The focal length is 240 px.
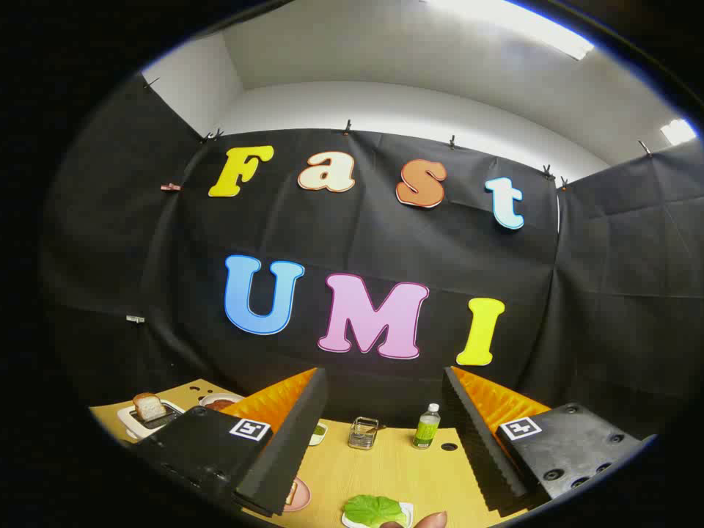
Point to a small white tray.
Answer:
[407,512]

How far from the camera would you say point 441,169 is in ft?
2.877

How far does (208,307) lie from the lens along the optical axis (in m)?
0.839

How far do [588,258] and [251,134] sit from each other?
5.621ft

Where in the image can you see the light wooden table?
[398, 469]

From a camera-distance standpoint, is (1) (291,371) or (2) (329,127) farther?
(2) (329,127)

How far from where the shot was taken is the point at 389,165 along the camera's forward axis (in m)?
0.893

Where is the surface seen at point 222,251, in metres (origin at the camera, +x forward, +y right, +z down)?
(0.872, -0.526, -0.063)

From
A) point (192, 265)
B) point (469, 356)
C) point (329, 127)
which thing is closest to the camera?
point (469, 356)

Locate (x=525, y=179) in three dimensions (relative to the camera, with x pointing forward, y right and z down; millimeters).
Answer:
(865, 805, -488)

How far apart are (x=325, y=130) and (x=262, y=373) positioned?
1197 millimetres

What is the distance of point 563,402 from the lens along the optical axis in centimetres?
48.3

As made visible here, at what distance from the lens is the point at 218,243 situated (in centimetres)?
87.9

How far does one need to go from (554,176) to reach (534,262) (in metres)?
0.664

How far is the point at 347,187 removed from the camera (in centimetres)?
88.8

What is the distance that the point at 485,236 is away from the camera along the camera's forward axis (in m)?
0.816

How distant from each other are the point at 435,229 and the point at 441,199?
154mm

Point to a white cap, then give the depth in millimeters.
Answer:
[435,408], 530 millimeters

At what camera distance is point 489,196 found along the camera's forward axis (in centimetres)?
85.0

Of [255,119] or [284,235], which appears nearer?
[284,235]
